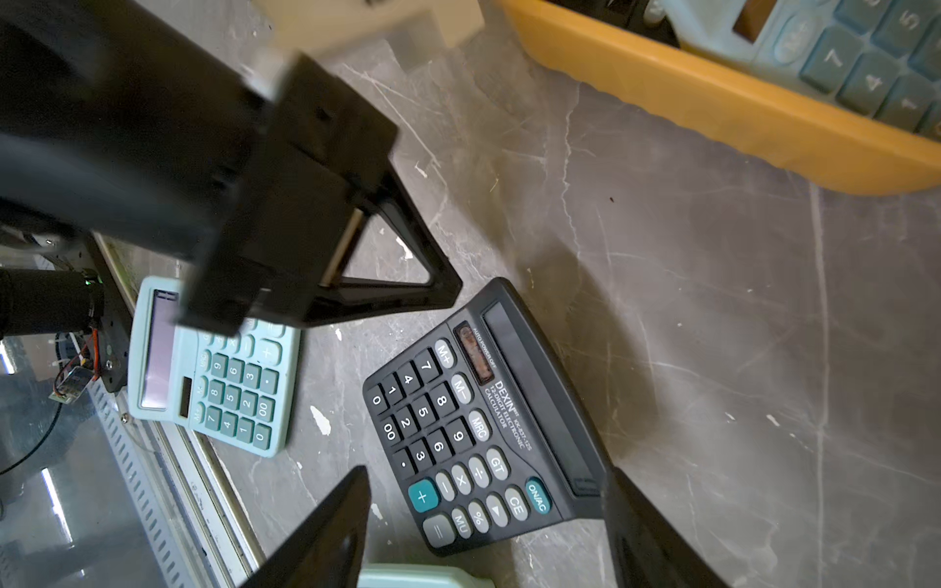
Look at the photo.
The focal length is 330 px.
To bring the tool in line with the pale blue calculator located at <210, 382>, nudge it left.
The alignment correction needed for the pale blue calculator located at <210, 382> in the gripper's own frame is 23.2 cm to the left and 10.0 cm down.
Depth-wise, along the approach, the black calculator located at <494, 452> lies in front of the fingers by 6.5 cm.
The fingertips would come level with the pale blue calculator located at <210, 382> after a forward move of 15.6 cm.
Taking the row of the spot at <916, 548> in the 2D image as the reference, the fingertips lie above it.
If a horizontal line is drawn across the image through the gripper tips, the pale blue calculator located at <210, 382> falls above it.
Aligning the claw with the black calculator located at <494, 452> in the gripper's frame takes 0.7 cm to the right and 6.6 cm down.
